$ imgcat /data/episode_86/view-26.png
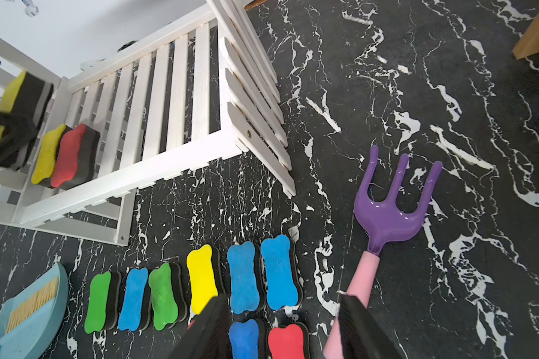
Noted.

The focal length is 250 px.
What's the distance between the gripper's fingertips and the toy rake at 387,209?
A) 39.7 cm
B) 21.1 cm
B
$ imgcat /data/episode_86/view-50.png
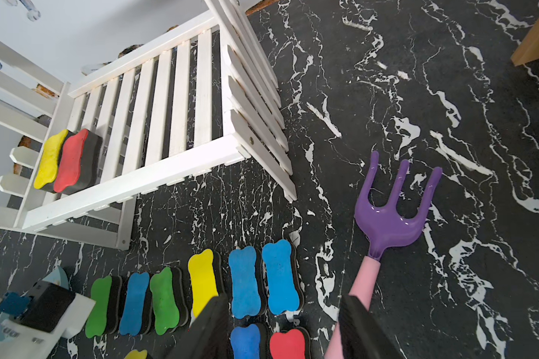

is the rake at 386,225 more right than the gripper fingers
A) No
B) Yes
B
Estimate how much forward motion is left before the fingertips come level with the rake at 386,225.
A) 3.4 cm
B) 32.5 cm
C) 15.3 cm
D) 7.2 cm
C
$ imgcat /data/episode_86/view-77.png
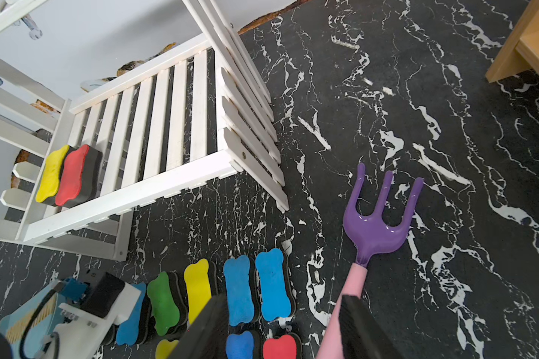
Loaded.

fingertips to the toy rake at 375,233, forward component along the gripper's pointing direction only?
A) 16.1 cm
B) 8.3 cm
A
